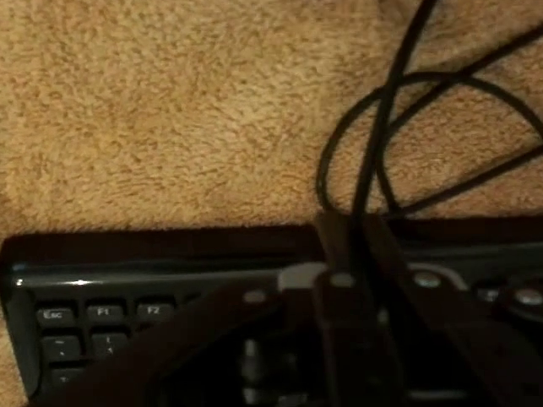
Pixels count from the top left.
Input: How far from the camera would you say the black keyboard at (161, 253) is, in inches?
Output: 9.0 inches
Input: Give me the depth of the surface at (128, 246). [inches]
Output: 9.1 inches
